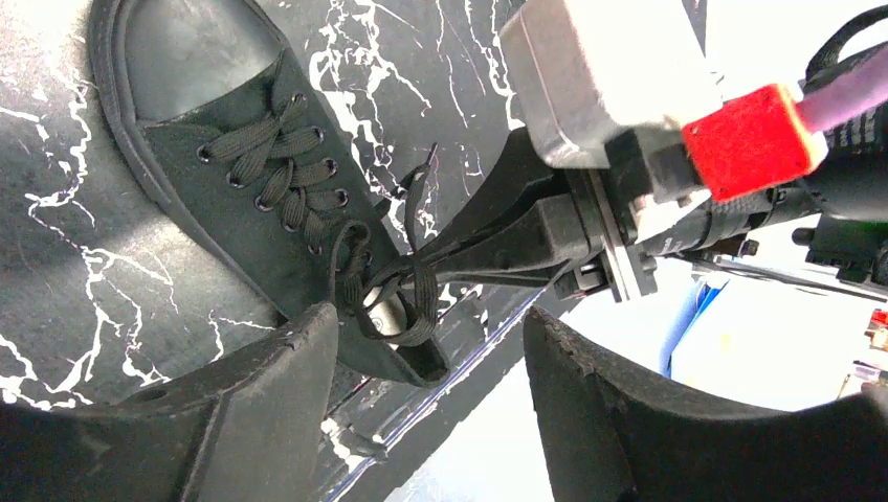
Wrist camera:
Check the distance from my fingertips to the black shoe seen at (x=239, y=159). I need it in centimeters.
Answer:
11.2 centimeters.
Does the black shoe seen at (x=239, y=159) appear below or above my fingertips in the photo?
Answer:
Above.
